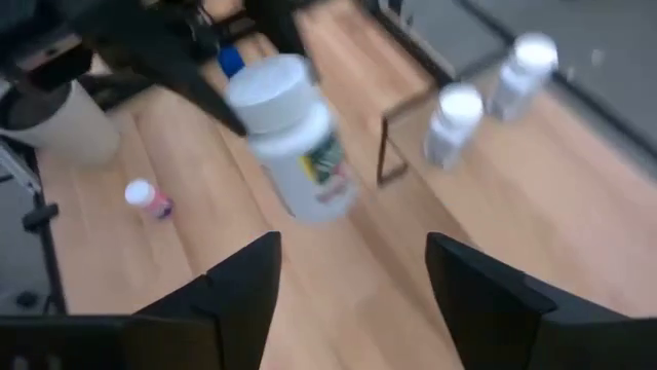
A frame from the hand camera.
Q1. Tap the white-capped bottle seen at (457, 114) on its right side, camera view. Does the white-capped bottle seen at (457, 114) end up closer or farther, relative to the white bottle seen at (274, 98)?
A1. closer

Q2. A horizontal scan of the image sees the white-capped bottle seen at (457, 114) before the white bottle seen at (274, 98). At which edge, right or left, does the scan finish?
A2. left

